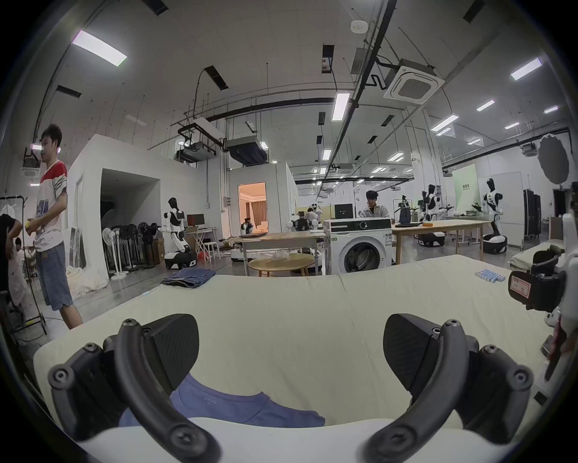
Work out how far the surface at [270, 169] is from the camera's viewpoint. about 253.5 in
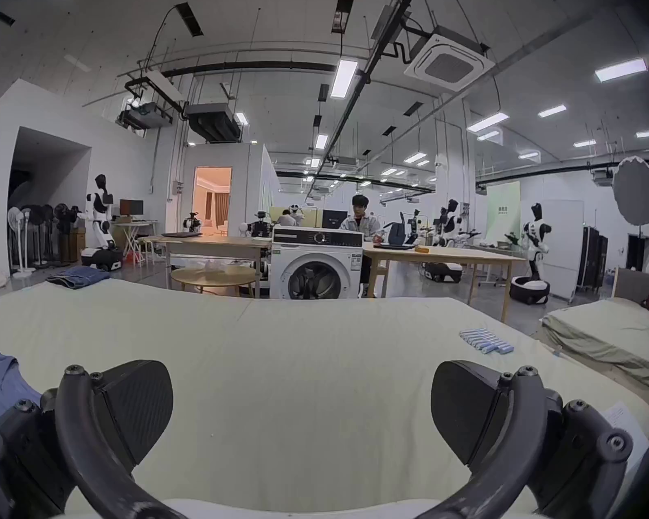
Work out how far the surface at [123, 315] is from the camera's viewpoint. about 21.3 in
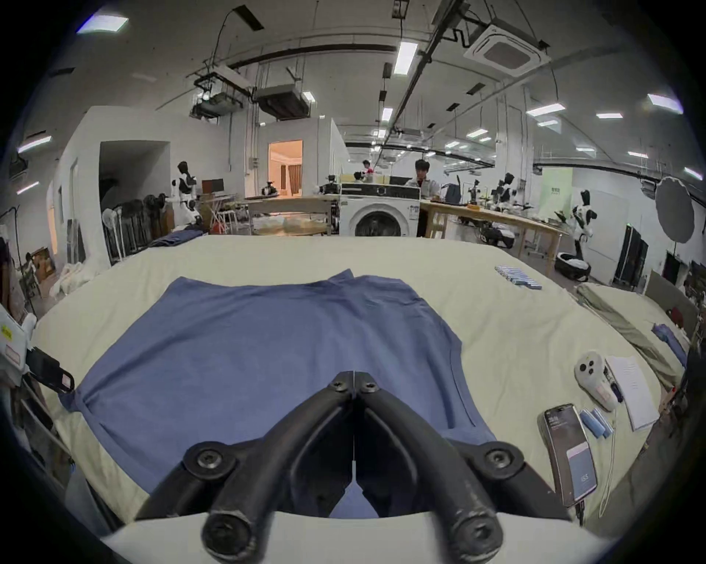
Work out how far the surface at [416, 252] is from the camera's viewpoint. about 31.8 in
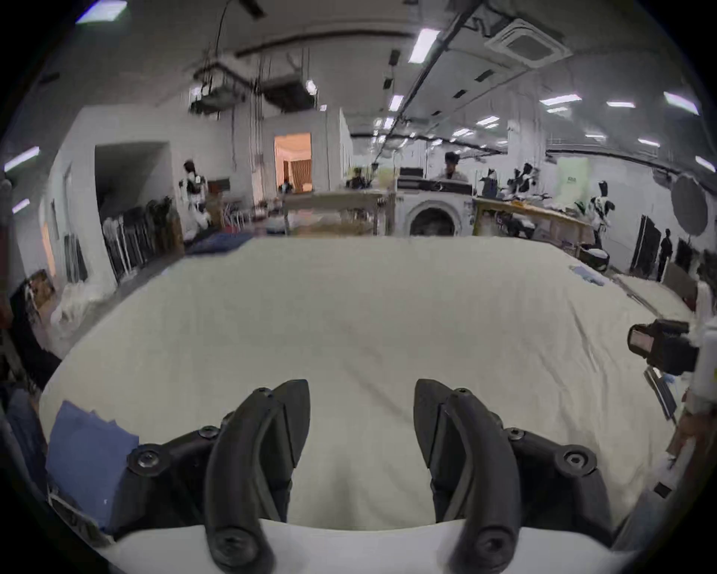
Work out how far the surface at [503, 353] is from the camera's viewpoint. about 12.0 in
